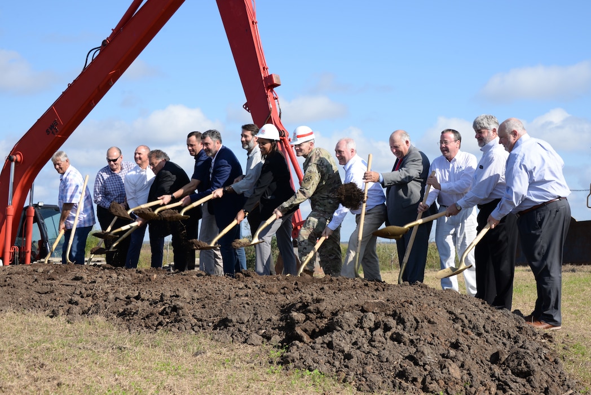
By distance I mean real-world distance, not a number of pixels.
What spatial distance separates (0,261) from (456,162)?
738cm

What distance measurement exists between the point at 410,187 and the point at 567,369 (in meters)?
3.21

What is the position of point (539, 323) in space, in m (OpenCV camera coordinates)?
(2.13, 1.10, 5.46)

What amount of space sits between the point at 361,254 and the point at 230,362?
11.1ft

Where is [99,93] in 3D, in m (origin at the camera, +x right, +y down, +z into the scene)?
(-3.18, -1.69, 10.18)

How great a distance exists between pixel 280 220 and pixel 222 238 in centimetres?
103

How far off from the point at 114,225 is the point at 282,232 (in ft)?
10.9

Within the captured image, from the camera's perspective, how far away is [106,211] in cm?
966

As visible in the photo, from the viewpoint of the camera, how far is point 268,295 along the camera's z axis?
223 inches

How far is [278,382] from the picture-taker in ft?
12.9

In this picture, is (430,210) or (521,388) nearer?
(521,388)

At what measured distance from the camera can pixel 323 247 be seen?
24.6ft

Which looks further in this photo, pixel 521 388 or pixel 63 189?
pixel 63 189

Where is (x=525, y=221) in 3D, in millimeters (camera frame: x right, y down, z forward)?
(2080, 217, 5676)

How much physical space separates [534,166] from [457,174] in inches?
57.0

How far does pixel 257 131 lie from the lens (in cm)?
823

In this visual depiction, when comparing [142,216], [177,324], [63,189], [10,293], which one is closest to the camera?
[177,324]

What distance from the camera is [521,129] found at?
5.71 metres

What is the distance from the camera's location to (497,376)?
4.02 meters

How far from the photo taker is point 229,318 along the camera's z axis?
5.02 metres

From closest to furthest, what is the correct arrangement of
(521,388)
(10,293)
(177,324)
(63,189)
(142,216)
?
(521,388)
(177,324)
(10,293)
(142,216)
(63,189)

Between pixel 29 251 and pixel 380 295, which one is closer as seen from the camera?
pixel 380 295

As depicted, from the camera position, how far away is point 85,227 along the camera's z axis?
31.4ft
